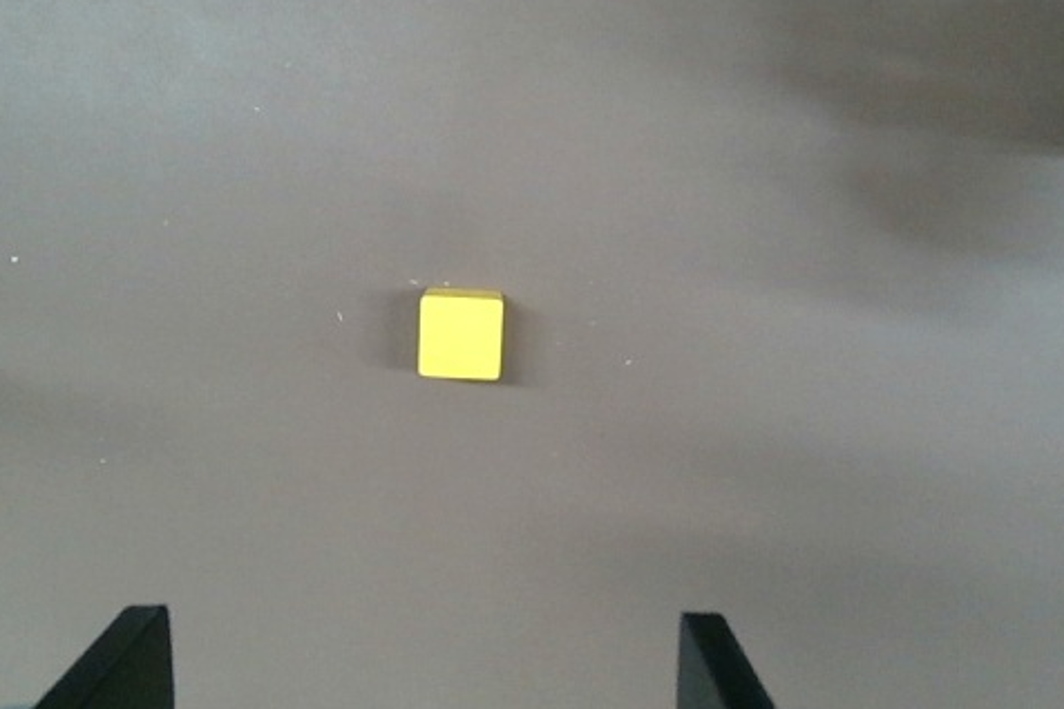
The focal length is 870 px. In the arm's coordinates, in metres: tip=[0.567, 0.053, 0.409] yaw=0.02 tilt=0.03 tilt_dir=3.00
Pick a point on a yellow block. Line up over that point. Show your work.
Yellow block: at (463, 320)
Where the gripper would land: (482, 349)
Gap right in the picture ≈ -0.012 m
Gap up in the picture ≈ 0.017 m
Picture right, in the arm's axes = (cos(yaw), sin(yaw)) = (cos(0.02), sin(0.02)) = (1.000, 0.020)
Picture up, in the arm's axes = (-sin(yaw), cos(yaw)) = (-0.020, 1.000)
Move = gap right × picture right + gap up × picture up = -0.012 × (1.000, 0.020) + 0.017 × (-0.020, 1.000) = (-0.012, 0.017) m
New position = tip + move = (0.567, 0.053) + (-0.012, 0.017) = (0.555, 0.070) m
Length of the move = √((-0.012)² + 0.017²) = 0.021 m
Lined up before the move (within 0.02 m)? 0.021 ≥ 0.02, so no
